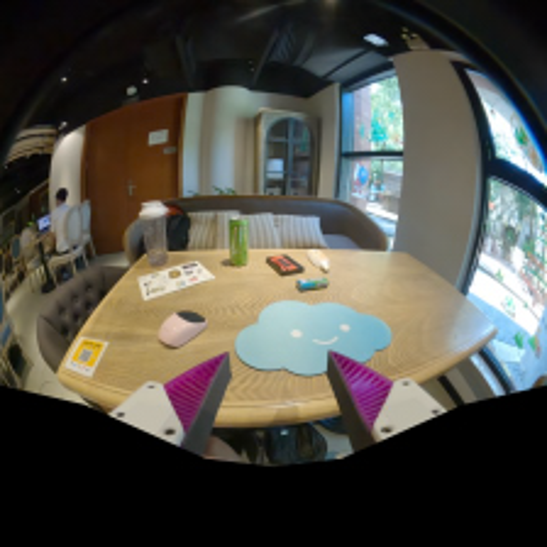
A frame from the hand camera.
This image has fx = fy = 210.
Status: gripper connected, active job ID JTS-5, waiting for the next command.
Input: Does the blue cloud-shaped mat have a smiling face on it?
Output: Yes, it does.
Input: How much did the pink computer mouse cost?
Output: Can't tell from the photo.
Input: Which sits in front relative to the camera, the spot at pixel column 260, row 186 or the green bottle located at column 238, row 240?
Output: the green bottle located at column 238, row 240
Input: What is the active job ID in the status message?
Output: The active job ID is JTS-5.
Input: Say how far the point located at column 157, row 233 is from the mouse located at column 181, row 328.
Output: about 403 millimeters
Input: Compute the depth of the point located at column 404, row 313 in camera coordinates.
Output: about 459 millimeters
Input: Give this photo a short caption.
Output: Gripper facing a wooden table by a window
